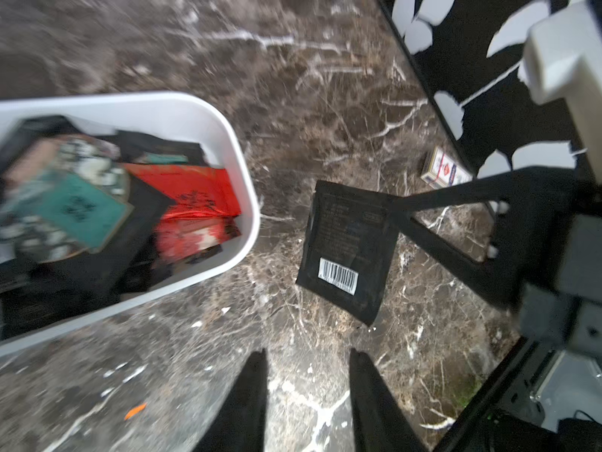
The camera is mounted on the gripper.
For this image, determine the depth of the surface at (283,139).
Answer:
34.2 cm.
Depth estimate for the surface at (73,286), please.
Answer:
20.2 cm.
The surface at (371,33) or the surface at (237,205), farther from camera?
Answer:
The surface at (371,33).
Tell me if the surface at (95,434) is nearer to the camera than 10 cm.
Answer:
No.
Camera distance of the surface at (215,54)?
Answer:
33.8 cm.
what depth is the surface at (504,344) at
Answer:
38.4 cm.
